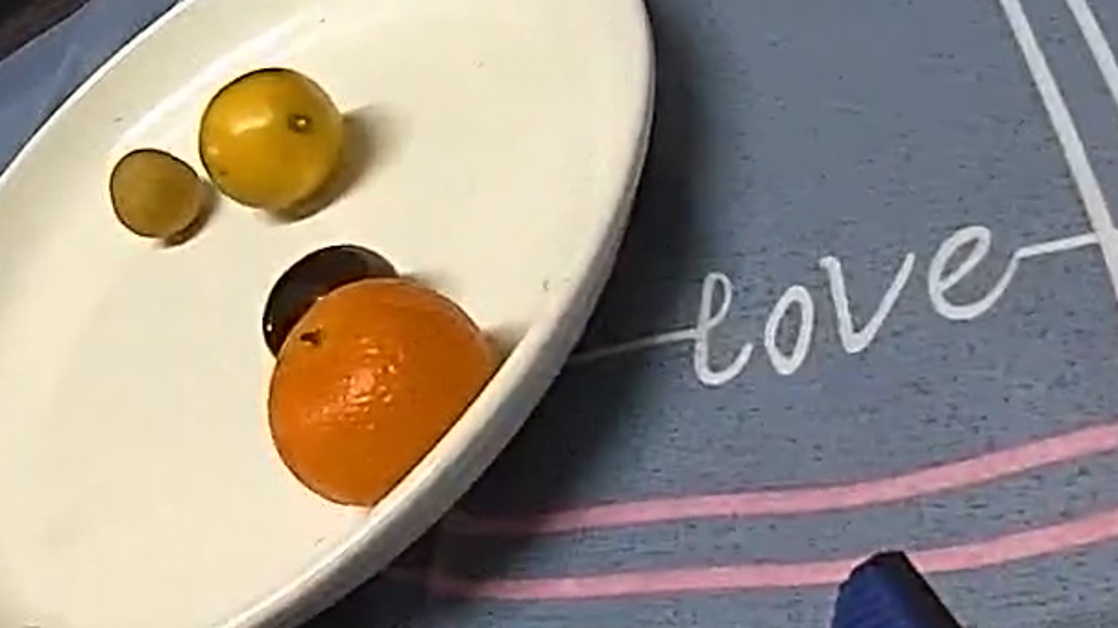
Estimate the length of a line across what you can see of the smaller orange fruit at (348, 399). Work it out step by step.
True size: about 4.3 cm
Opposite edges: (286, 462), (448, 300)
Size in the image = sqrt((448 - 286)^2 + (462 - 300)^2) = 229 px
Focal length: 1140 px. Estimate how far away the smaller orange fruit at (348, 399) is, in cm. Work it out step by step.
Distance = focal length * true size / size in the image = 1140 * 4.3 / 229 = 21.4 cm
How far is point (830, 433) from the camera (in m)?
0.186
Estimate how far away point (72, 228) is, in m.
0.379
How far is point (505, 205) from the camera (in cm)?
26.6
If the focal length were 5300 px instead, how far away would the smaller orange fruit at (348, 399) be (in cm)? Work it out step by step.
Distance = focal length * true size / size in the image = 5300 * 4.3 / 229 = 99.5 cm
